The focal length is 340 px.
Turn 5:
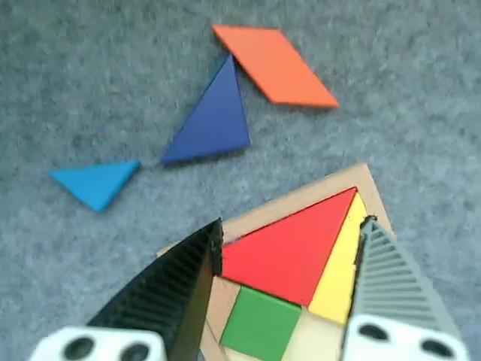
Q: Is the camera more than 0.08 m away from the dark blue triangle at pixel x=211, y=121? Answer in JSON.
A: {"answer": true}
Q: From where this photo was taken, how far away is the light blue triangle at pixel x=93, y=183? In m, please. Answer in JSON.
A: {"answer_m": 0.181}
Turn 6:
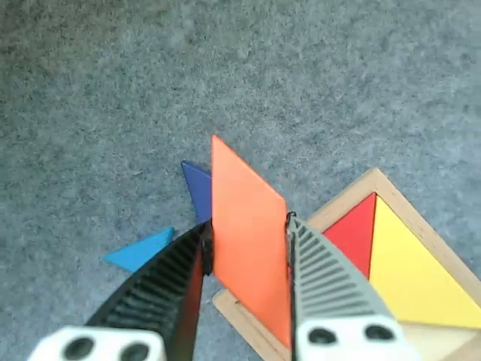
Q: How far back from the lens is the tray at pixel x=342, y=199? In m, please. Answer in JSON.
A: {"answer_m": 0.185}
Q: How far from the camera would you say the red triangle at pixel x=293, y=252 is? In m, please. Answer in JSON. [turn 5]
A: {"answer_m": 0.182}
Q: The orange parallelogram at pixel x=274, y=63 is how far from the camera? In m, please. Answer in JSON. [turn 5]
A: {"answer_m": 0.174}
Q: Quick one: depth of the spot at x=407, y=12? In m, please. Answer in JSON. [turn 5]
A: {"answer_m": 0.178}
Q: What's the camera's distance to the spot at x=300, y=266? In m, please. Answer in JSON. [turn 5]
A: {"answer_m": 0.182}
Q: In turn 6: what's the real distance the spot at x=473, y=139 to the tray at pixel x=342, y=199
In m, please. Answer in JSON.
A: {"answer_m": 0.076}
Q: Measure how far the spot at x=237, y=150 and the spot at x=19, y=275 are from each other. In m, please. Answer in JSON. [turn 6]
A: {"answer_m": 0.167}
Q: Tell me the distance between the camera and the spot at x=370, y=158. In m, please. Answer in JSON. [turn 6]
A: {"answer_m": 0.190}
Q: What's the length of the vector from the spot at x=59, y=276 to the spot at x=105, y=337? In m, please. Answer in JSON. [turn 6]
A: {"answer_m": 0.173}
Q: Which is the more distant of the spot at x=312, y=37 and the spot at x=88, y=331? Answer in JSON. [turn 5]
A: {"answer": "spot at x=312, y=37"}
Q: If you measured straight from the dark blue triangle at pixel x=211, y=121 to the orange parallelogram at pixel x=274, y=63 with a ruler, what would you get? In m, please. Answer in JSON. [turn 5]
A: {"answer_m": 0.044}
